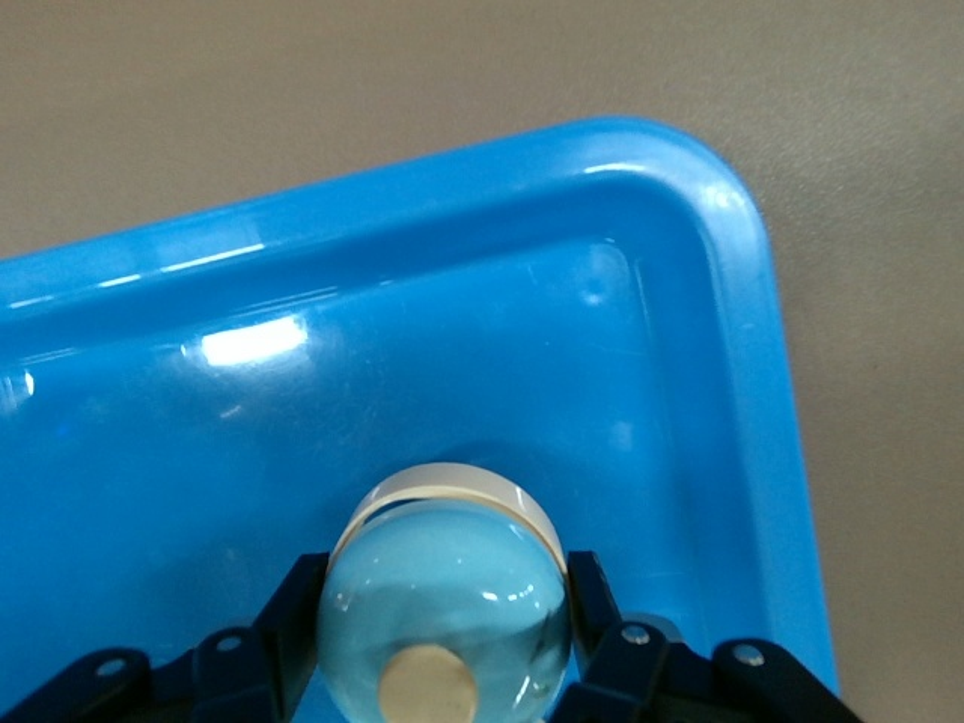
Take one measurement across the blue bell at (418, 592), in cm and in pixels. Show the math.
Real size ≈ 5.5 cm
Edge pixels: (323, 592), (568, 592)
Apparent size = 568 − 323 = 245 px
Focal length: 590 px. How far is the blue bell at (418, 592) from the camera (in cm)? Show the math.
Distance from the camera = focal length × real size / apparent size = 590 × 5.5 / 245 = 13.2 cm
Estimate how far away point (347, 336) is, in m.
0.169
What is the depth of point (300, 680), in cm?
12.8
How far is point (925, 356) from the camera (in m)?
0.160
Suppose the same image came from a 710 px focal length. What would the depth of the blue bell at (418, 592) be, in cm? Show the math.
Distance from the camera = focal length × real size / apparent size = 710 × 5.5 / 245 = 15.9 cm
